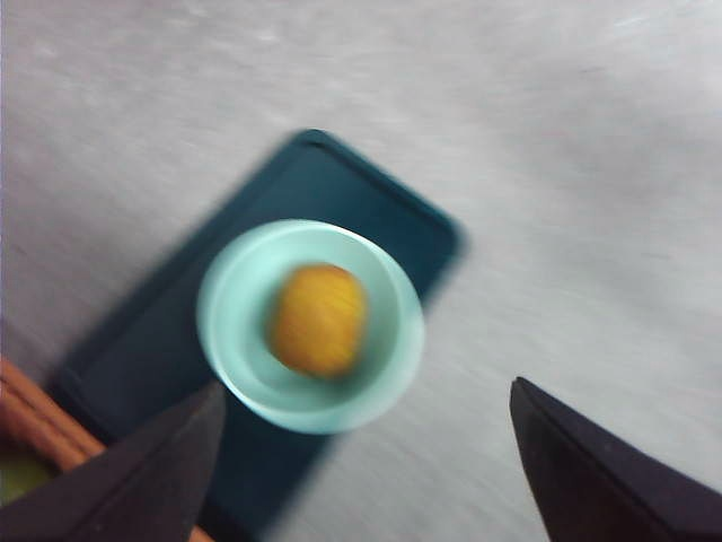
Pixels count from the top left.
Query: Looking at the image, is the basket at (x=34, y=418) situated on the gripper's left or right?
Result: For the basket at (x=34, y=418), it's left.
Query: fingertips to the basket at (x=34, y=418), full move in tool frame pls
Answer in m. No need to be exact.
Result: Move the gripper 0.16 m left, 0.08 m down and 0.10 m forward.
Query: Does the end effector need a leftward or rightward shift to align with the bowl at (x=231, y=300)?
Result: I'd say left.
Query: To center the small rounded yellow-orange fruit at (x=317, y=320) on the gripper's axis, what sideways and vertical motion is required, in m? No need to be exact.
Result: You'd move 0.03 m left and 0.06 m down.
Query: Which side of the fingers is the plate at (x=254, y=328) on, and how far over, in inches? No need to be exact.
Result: Best guess: 3 in left.
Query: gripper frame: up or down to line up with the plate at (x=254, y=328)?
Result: To aim directly at the plate at (x=254, y=328), the end effector must shift, in its own frame, down.
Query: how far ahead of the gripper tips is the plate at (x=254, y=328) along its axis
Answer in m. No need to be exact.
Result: Approx. 0.19 m.
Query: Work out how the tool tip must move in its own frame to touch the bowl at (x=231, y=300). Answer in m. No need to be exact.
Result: The TCP reaches the bowl at (x=231, y=300) after a tool-frame translation of 0.08 m left, 0.05 m down and 0.18 m forward.
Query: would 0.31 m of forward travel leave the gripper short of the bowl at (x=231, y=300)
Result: no
